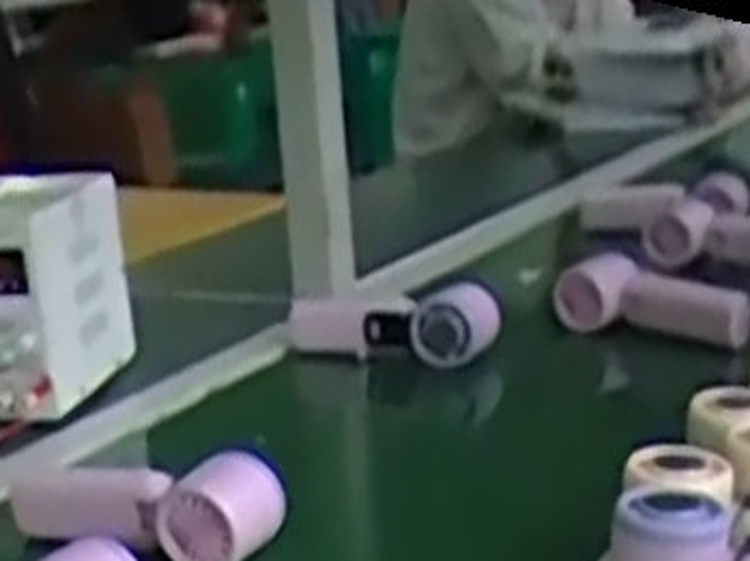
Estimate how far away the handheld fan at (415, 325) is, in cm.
142.7
